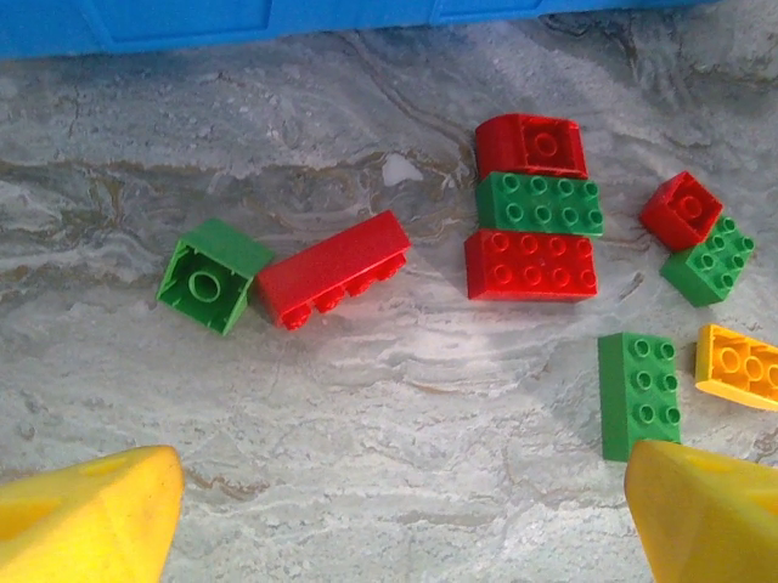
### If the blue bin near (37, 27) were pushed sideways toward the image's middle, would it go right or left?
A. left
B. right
B

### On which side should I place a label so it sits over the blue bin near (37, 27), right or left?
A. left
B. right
A

